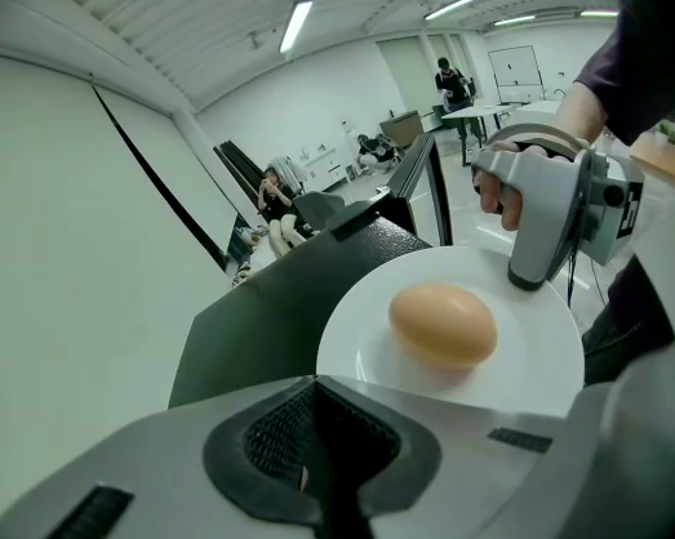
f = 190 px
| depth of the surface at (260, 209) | 94 inches |
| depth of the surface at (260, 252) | 91 inches |
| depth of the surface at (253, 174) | 113 inches |
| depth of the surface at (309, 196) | 60 inches |
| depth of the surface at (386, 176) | 138 inches |
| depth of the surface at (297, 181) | 92 inches |
